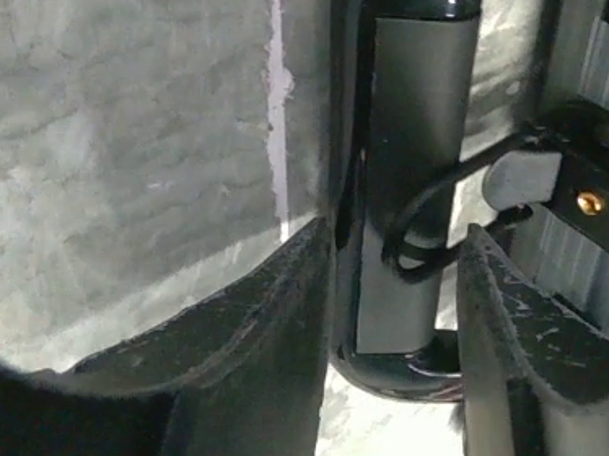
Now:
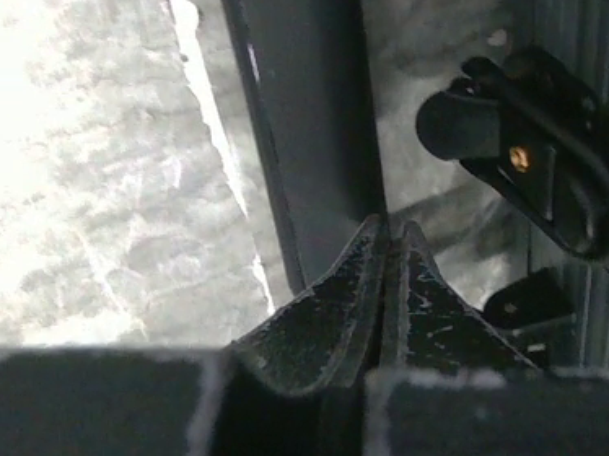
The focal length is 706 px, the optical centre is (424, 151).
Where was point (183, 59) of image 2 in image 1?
[269, 128]
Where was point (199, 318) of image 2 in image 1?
hidden
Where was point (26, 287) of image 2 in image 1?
hidden
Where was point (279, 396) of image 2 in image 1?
on the gripper
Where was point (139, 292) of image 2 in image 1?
hidden
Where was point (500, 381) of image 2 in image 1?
on the gripper
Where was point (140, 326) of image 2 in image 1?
hidden
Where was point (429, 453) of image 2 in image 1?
on the gripper
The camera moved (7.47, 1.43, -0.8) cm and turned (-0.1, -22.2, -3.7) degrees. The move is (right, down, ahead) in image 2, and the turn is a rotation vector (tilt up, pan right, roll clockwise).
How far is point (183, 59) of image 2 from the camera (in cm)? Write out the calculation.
Match in image 1: (269, 128)
Lens distortion: small
Corrected for the turn = (269, 128) rotated by (0.1, 22.2, 3.7) degrees = (548, 126)
Disparity in x = 548 - 183 = 365 px
Pixels from centre = 548 - 424 = 124 px
Depth = (focal length * move right - pixels from centre * move ahead) / disparity = (706 * 7.47 - 124 * (-0.8)) / 365 = (5273.82 - (-99.2)) / 365 = 5373.02 / 365 = 14.7 cm
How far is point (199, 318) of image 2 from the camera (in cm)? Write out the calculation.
Match in image 1: hidden, so can't triangulate
Depth by eye ≈ 18.4 cm
